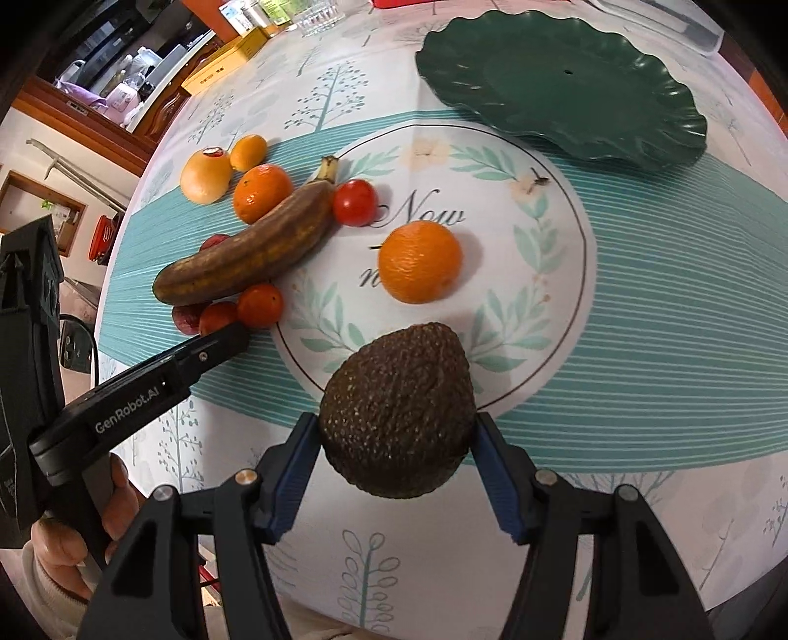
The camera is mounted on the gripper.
Query: I'm trying to figure out which is smaller in real life, the small orange at [419, 261] or the brown bumpy avocado. Which is it?
(A) the brown bumpy avocado
(B) the small orange
Result: (B)
Query: If the green leaf plate at [523, 94] stays put, which way does the brown bumpy avocado go to reach it, right or left?
(A) left
(B) right
Result: (B)
Query: To be placed on the green leaf plate at [523, 94], does the small orange at [419, 261] have to go down or up in the frame?
(A) up
(B) down
Result: (A)
Query: So in this shot, is the green leaf plate at [523, 94] right or left of the tomato at [354, 198]?
(A) left
(B) right
Result: (B)
